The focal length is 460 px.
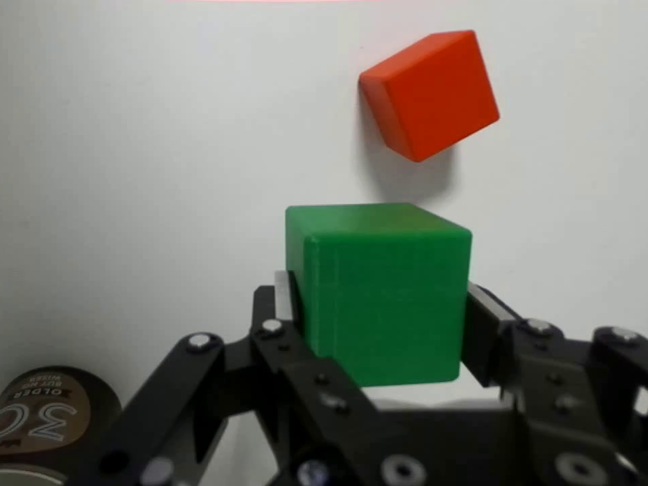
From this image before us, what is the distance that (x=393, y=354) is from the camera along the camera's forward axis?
0.151m

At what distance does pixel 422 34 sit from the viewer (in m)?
0.279

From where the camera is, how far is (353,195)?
0.309 metres

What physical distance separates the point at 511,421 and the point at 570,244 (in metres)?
0.305

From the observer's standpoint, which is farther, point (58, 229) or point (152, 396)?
point (58, 229)

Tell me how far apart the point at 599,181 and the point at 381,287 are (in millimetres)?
270

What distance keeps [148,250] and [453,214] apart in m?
0.209

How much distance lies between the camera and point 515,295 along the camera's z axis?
36.8 centimetres

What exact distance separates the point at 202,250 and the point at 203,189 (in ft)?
0.139

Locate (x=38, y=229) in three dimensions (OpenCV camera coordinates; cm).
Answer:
(-17.9, -0.8, 27.2)

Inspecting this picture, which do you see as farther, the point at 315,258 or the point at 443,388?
the point at 443,388

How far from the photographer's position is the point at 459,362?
0.512 ft

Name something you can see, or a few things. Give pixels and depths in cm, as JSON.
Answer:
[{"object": "dark mug", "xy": [30, 425], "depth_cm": 25.7}, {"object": "green block", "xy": [385, 303], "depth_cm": 14.6}, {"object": "red block", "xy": [439, 94], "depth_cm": 24.4}]

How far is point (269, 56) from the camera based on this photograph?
264 millimetres

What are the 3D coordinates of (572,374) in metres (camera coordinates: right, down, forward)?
(0.051, 0.027, 0.102)

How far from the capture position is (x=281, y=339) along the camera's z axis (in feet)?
0.398

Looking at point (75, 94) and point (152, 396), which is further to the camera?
point (75, 94)

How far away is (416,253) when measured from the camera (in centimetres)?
14.3
